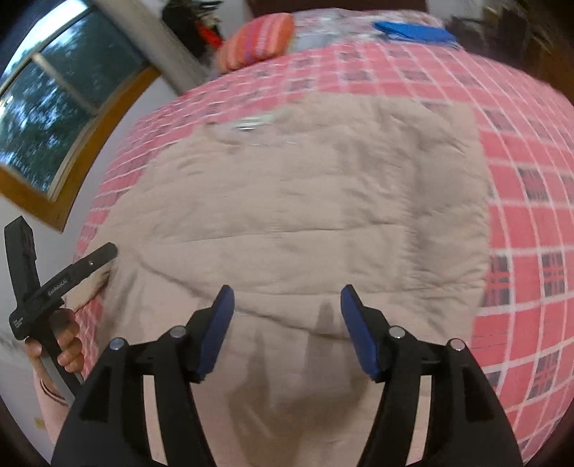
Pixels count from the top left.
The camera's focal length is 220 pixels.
Prompt: I'd like the distance from the camera to the point at 141,371. Tell me briefly.
Response: About 58 millimetres.

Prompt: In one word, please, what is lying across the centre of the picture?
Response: Cloth

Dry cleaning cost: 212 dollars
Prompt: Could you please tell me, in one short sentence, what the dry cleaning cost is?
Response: The dry cleaning cost is 212 dollars.

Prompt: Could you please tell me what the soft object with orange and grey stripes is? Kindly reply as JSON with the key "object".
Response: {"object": "pillow"}

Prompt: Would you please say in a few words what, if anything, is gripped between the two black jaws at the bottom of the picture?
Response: Nothing; the jaws are open

